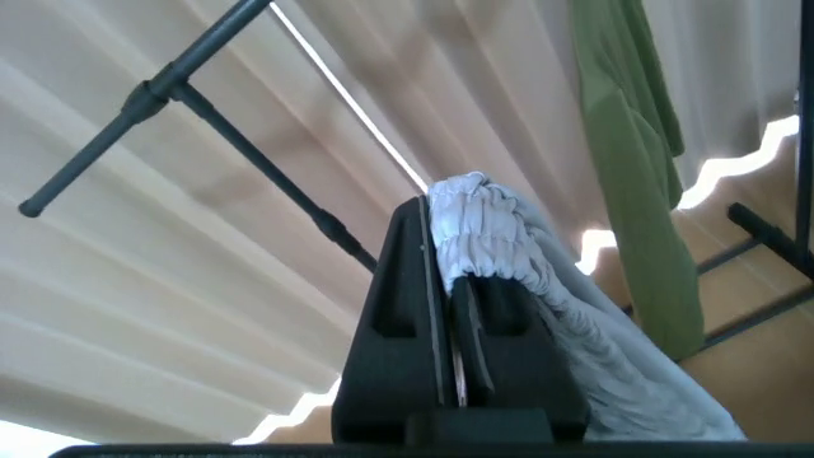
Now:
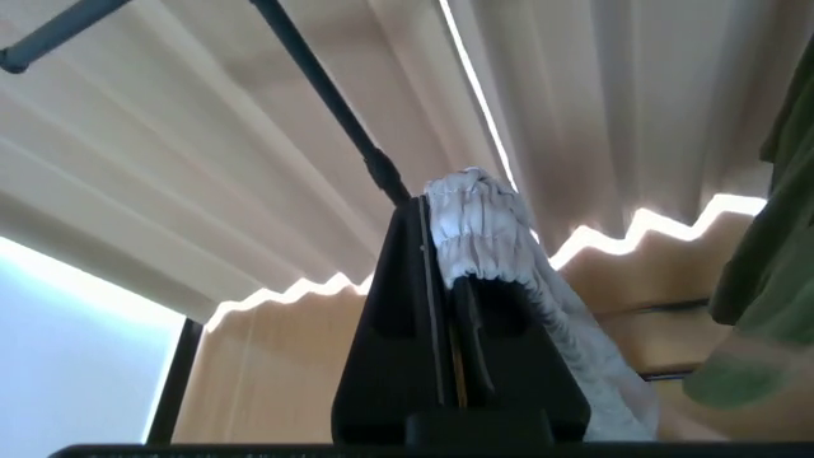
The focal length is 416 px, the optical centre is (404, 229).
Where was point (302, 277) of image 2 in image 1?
[306, 392]
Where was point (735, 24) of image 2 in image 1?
[565, 61]
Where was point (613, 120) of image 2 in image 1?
[516, 153]
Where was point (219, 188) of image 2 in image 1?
[208, 312]
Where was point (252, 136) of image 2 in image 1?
[228, 251]
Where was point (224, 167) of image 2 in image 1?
[209, 288]
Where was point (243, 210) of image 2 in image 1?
[234, 328]
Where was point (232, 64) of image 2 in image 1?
[200, 192]
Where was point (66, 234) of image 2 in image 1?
[66, 408]
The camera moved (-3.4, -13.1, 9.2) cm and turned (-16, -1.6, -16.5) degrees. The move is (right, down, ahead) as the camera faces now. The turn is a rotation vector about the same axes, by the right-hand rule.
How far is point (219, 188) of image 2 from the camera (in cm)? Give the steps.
Match in image 1: (208, 312)
Lens distortion: small
Without the rotation = (208, 312) rotated by (16, 1.6, 16.5) degrees = (223, 139)
Shift in y = 139 − 188 = -49 px
Pixels from centre = 139 − 229 = -90 px
Depth = (focal length × move down − pixels from centre × move ahead) / shift = (416 × (-13.1) − (-90) × 9.2) / (-49) = (-5449.6 − (-828)) / (-49) = -4621.6 / (-49) = 94.3 cm
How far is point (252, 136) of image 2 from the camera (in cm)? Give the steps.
Match in image 1: (228, 251)
Lens distortion: small
Without the rotation = (228, 251) rotated by (16, 1.6, 16.5) degrees = (253, 84)
Shift in y = 84 − 136 = -52 px
Pixels from centre = 84 − 229 = -145 px
Depth = (focal length × move down − pixels from centre × move ahead) / shift = (416 × (-13.1) − (-145) × 9.2) / (-52) = (-5449.6 − (-1334)) / (-52) = -4115.6 / (-52) = 79.1 cm
